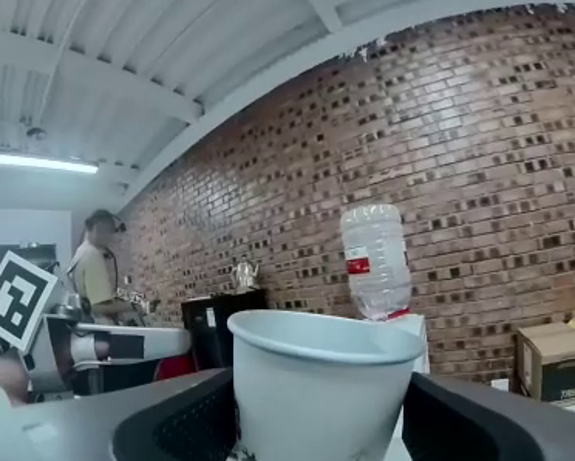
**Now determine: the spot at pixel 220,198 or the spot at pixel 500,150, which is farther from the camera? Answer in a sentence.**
The spot at pixel 220,198 is the more distant one.

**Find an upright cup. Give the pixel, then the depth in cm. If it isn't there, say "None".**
314,418, 5 cm

